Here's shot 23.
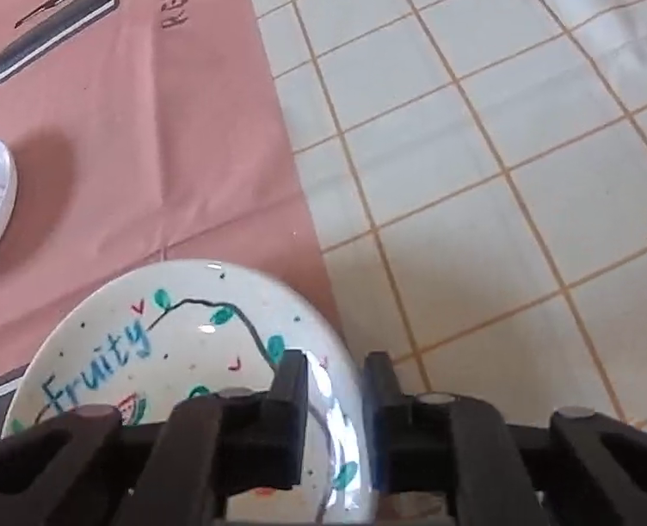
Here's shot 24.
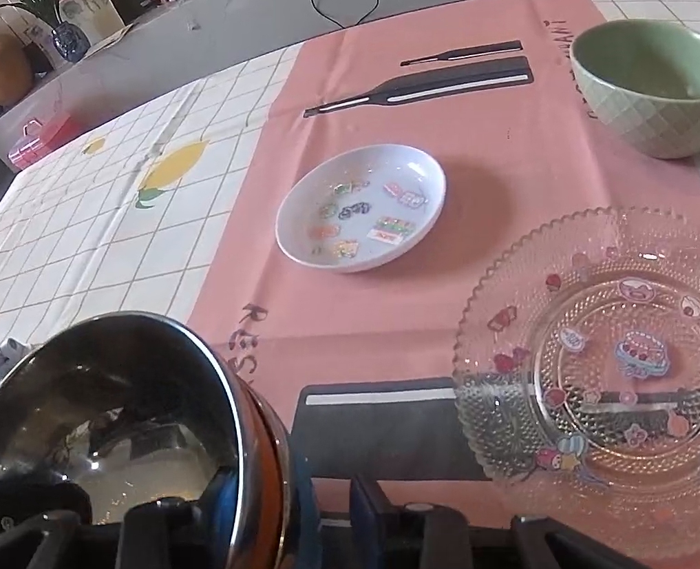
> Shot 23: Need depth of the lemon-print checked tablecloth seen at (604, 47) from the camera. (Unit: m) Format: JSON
{"estimate_m": 0.235}
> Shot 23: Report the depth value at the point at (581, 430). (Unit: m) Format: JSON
{"estimate_m": 0.083}
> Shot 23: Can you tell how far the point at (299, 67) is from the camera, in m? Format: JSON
{"estimate_m": 0.296}
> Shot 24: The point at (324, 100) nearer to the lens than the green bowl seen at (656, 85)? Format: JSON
{"estimate": false}
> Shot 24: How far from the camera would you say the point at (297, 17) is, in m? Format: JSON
{"estimate_m": 1.547}
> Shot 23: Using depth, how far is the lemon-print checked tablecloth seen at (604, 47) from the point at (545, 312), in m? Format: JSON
{"estimate_m": 0.116}
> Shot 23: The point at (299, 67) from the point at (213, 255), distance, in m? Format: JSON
{"estimate_m": 0.102}
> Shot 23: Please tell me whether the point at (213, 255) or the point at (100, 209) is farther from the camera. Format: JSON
{"estimate": "point at (100, 209)"}
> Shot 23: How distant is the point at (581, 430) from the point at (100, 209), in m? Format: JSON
{"estimate_m": 0.271}
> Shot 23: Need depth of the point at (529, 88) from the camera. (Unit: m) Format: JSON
{"estimate_m": 0.242}
